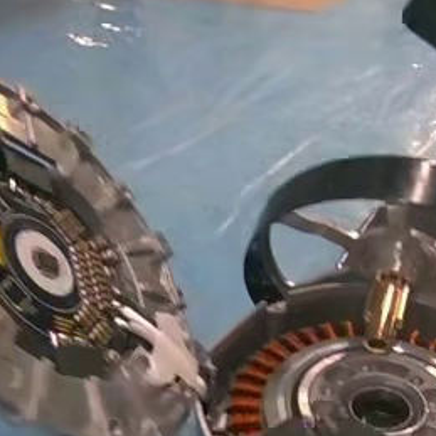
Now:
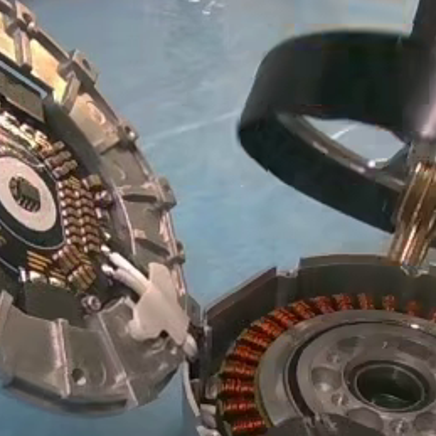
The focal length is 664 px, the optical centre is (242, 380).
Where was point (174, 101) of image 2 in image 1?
[124, 137]
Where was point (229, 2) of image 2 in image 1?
[157, 28]
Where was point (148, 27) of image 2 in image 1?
[86, 61]
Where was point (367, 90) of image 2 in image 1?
moved
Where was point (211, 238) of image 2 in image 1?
[182, 274]
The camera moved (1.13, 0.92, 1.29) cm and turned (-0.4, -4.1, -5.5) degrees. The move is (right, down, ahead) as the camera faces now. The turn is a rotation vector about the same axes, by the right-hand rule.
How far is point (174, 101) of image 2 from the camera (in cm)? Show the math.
Match in image 1: (124, 137)
Lens distortion: small
With the camera's turn undone = (124, 137) rotated by (0.4, 4.1, 5.5) degrees = (196, 126)
Shift in y = 126 - 101 = 25 px
Pixels from centre = 126 - 380 = -254 px
Depth = (focal length * move down - pixels from centre * move ahead) / shift = (664 * 0.92 - (-254) * 1.29) / 25 = (610.88 - (-327.66)) / 25 = 938.54 / 25 = 37.5 cm
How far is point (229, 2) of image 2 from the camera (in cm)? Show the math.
Match in image 1: (157, 28)
Lens distortion: too large to triangulate
Estimated depth ~ 55.6 cm
